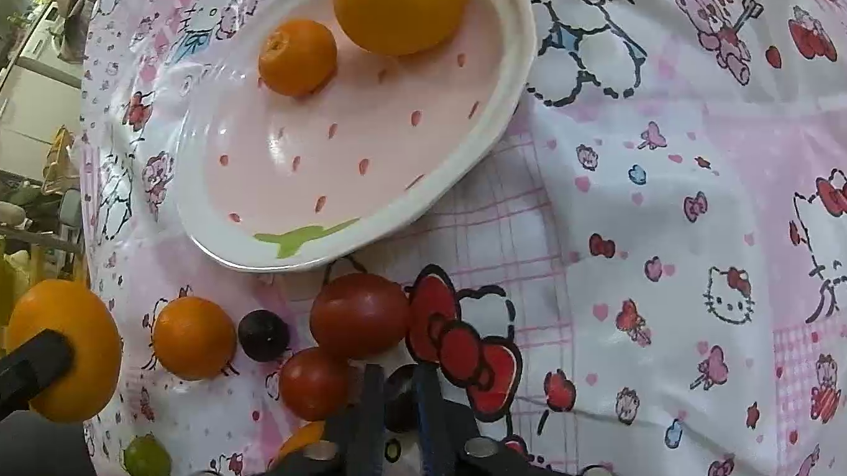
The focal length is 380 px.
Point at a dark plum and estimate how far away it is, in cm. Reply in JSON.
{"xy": [263, 335], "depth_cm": 16.2}
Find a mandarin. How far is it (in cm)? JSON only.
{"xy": [195, 338], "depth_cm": 16.0}
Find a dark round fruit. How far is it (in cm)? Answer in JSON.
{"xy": [402, 401], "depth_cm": 12.3}
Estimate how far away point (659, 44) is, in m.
0.103
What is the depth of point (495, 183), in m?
0.131
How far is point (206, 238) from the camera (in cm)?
16.0
